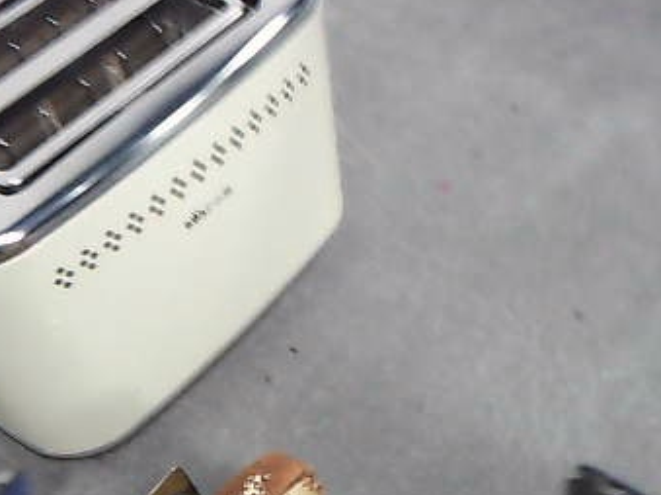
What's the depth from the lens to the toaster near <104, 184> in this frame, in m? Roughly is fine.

0.37 m.

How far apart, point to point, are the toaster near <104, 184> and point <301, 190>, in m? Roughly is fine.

0.15 m.

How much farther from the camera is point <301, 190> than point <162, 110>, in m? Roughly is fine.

0.11 m.

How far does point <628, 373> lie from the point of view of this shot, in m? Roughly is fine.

0.48 m.

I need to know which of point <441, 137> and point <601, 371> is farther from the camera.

Point <441, 137>.

